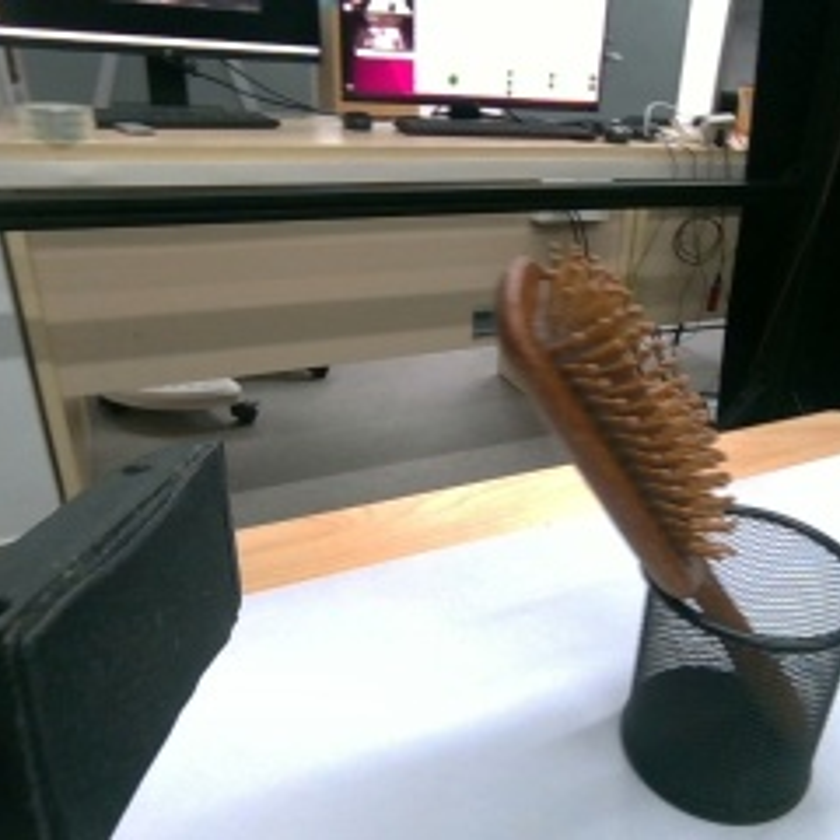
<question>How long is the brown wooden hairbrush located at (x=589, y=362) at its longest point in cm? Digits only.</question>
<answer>12.0</answer>
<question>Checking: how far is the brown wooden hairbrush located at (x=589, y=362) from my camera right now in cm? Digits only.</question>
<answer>23.2</answer>
